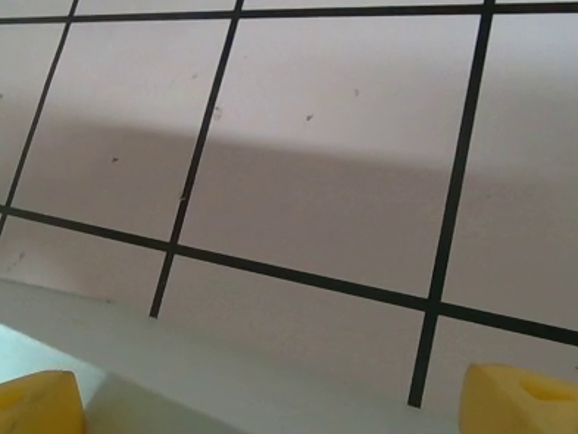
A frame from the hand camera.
- point [496, 374] camera depth (metres): 0.087
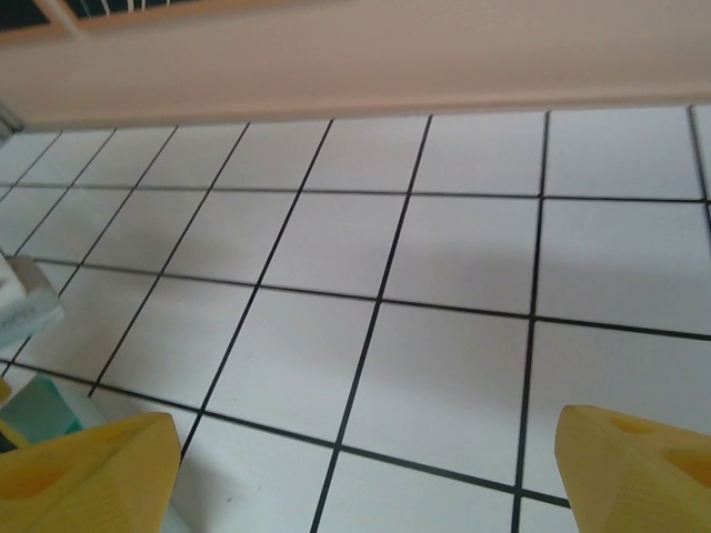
- point [221, 459] camera depth (metres): 0.270
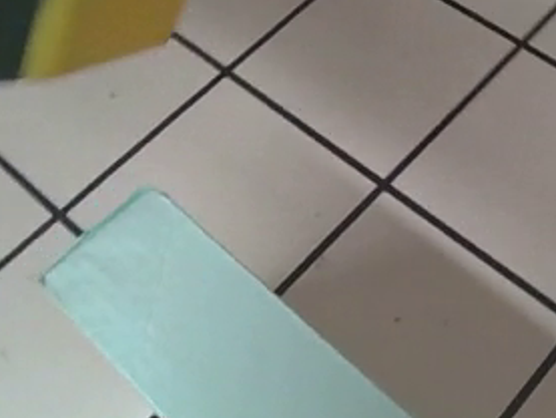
- point [217, 346] camera depth (metres): 0.206
